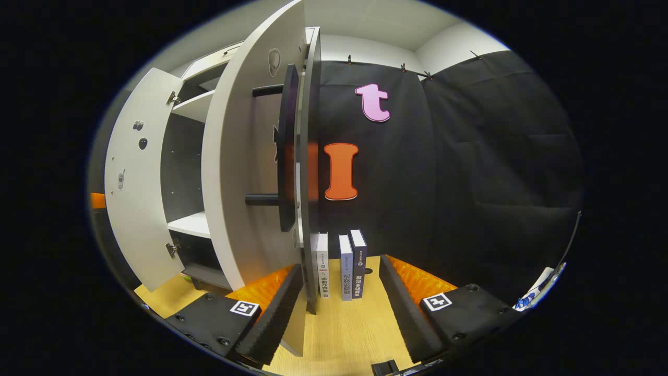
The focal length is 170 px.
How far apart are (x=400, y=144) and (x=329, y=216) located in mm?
550

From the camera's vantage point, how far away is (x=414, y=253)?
84.2 centimetres

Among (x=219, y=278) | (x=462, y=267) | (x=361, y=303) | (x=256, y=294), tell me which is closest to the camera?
(x=256, y=294)

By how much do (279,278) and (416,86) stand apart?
1.15 metres

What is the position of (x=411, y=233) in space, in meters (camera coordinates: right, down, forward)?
(0.423, 0.259, 0.826)

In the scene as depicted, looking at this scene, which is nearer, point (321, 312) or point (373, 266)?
point (321, 312)

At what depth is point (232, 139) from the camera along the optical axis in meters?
0.09

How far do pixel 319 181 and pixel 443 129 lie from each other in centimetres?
75.4

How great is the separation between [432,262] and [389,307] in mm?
527

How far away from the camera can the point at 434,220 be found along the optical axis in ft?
2.67

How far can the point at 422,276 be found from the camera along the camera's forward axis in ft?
0.31

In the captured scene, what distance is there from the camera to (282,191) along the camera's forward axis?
0.350 ft

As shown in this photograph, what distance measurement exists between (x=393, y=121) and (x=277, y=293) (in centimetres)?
89.9

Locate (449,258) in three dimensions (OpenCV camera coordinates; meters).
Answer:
(0.641, 0.420, 0.706)

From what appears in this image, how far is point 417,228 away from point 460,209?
0.27m

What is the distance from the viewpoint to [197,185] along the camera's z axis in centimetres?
52.0

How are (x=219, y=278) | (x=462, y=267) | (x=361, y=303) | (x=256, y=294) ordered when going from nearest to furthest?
1. (x=256, y=294)
2. (x=219, y=278)
3. (x=361, y=303)
4. (x=462, y=267)

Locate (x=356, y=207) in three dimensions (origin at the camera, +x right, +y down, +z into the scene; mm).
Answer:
(104, 81, 800)

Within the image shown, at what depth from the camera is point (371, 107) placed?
0.74 metres

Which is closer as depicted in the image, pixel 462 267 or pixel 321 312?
pixel 321 312

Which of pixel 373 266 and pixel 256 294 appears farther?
pixel 373 266

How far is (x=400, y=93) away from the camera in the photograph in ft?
2.41

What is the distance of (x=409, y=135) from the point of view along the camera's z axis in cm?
76.6
